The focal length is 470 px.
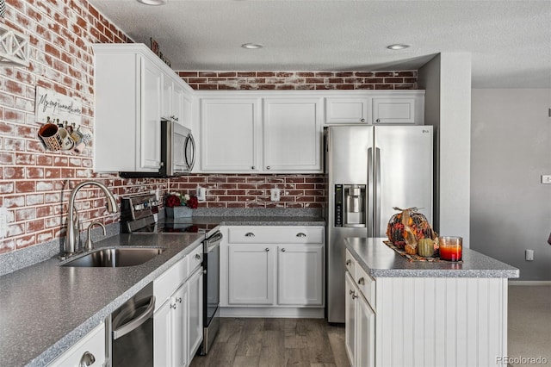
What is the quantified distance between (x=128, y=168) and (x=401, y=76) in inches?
117

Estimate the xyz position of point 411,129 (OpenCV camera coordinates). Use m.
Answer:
(1.16, -0.46, 3.96)

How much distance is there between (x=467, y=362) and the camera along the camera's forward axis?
7.00ft

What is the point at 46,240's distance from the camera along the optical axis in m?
2.32

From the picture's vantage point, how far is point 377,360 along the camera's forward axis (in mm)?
2162

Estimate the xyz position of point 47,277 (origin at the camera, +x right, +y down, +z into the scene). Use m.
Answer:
(-0.94, 0.39, 1.91)

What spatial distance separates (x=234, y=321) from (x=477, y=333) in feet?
8.21

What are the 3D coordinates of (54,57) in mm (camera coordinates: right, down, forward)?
(-1142, -652, 2404)

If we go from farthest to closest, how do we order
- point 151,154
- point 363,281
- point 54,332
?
point 151,154, point 363,281, point 54,332

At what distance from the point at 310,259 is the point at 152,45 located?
224cm

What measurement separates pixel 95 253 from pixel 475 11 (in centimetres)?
275

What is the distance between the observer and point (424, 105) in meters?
4.40

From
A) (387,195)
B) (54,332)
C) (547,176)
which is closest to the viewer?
(54,332)

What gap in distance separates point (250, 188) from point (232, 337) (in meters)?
1.52

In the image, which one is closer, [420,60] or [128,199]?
[128,199]

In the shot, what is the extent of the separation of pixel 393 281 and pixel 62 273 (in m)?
1.47

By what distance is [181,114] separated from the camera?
396cm

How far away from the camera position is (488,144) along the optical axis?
557 centimetres

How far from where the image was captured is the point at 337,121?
175 inches

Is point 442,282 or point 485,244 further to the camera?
point 485,244

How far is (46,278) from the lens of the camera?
1896 mm

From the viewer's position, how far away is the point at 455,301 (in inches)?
83.8

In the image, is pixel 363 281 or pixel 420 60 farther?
pixel 420 60
